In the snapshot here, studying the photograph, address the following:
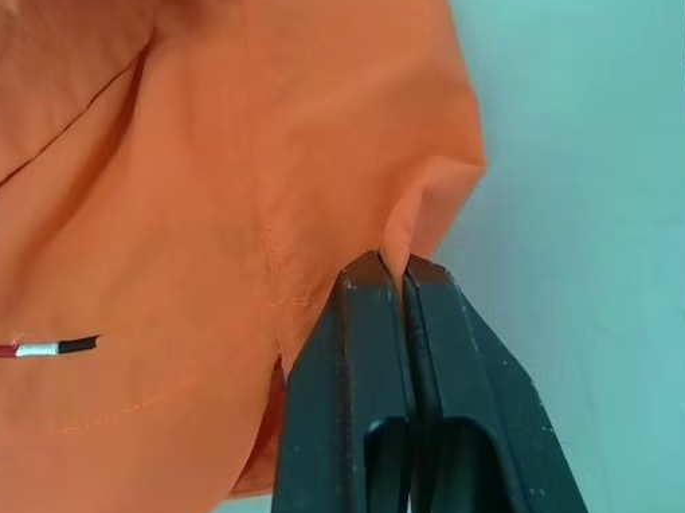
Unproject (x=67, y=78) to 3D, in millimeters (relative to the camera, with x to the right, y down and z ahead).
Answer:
(-65, -42, 122)

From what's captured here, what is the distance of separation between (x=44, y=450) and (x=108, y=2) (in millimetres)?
103

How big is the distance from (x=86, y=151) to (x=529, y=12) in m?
0.114

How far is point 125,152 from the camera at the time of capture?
4.88 inches

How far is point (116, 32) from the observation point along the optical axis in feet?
0.401

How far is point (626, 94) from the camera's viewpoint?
125 millimetres

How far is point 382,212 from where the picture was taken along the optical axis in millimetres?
103

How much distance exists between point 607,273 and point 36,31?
14.2 centimetres

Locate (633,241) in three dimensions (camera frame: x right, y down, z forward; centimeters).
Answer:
(6.6, -0.4, 12.1)

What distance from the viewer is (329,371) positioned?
0.068m

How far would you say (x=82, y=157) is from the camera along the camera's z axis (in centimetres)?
12.3

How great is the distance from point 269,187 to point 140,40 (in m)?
0.051

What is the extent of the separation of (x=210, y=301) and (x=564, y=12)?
0.111 m

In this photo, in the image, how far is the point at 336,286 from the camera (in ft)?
0.269

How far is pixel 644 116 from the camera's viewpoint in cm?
12.5

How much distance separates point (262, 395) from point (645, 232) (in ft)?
0.305

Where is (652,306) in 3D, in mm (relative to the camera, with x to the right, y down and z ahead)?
(69, 11, 119)

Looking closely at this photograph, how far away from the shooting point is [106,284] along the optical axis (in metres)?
0.119
